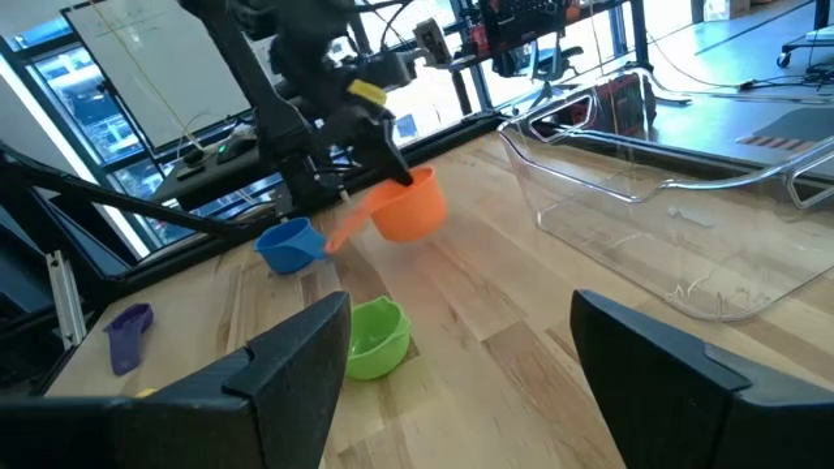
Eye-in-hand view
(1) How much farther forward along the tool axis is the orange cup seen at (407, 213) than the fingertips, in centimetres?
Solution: 32.5 cm
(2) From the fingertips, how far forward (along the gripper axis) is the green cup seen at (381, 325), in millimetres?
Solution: 214 mm
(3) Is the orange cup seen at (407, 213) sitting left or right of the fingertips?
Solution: left
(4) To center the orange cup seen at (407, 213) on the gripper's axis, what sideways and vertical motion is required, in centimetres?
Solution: left 2.9 cm / down 7.6 cm
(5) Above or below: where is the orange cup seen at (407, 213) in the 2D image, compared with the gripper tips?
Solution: above
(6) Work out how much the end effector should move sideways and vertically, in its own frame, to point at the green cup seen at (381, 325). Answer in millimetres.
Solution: left 48 mm / down 141 mm
